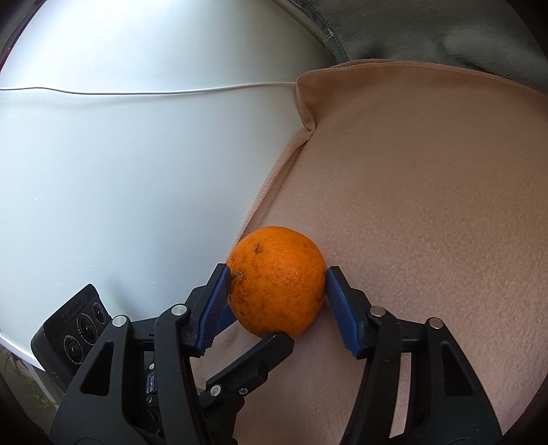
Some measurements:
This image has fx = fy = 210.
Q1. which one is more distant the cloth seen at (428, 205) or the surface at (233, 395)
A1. The cloth seen at (428, 205)

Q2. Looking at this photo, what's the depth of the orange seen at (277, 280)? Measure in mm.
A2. ~113 millimeters

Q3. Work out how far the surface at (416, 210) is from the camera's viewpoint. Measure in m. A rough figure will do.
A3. ~0.11 meters

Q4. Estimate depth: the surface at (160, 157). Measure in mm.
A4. ~158 millimeters

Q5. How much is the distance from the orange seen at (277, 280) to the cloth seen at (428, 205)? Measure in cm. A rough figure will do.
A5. ~10 centimeters

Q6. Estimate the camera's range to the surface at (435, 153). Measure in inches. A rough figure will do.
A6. ~4 inches

